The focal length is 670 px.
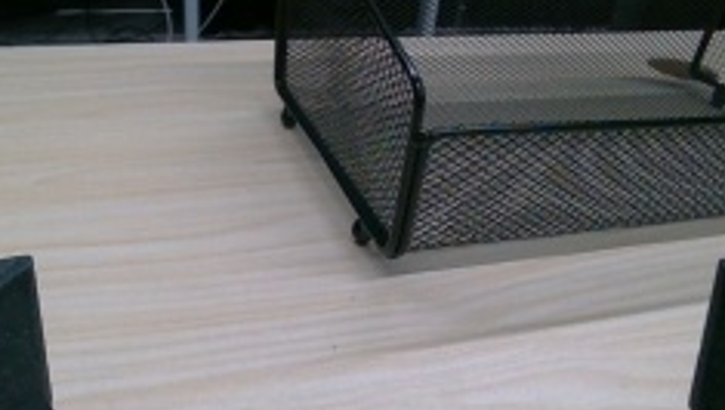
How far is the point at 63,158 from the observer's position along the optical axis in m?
0.30

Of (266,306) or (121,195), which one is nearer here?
(266,306)

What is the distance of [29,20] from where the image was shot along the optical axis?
2006mm

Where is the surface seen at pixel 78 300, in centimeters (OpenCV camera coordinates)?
(-9.9, 3.3, 22.4)

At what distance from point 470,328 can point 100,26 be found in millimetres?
2140

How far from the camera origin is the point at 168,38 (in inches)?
83.83

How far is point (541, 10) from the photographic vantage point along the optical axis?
429 millimetres

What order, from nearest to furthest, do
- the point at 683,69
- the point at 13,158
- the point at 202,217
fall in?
the point at 202,217 → the point at 13,158 → the point at 683,69

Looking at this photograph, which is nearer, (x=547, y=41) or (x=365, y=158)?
(x=365, y=158)

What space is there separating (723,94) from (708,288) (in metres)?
0.23

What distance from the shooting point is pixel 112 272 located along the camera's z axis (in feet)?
0.79

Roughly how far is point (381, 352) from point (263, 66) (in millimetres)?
265

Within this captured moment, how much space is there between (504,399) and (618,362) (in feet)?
0.16

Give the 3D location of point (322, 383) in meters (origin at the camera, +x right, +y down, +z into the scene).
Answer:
(-0.013, 0.056, 0.206)

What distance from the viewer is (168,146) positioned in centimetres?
32.7

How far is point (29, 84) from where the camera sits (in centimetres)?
37.2

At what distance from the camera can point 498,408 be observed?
0.21 metres

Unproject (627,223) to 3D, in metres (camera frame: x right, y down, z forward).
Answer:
(0.114, 0.009, 0.300)

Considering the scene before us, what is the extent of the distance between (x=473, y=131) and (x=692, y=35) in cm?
31.2

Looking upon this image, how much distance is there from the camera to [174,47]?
1.472 feet

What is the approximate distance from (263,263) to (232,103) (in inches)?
6.00

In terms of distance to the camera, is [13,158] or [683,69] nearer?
[13,158]

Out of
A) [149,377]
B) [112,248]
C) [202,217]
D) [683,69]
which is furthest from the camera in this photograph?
[683,69]
